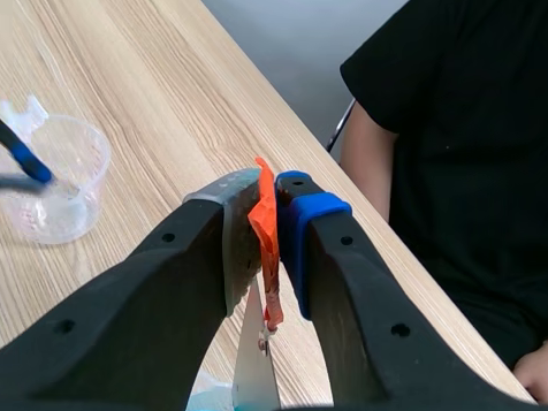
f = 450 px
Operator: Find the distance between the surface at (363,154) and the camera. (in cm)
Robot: 69.3
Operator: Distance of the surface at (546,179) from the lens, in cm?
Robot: 55.1
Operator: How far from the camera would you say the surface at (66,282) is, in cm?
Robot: 41.0
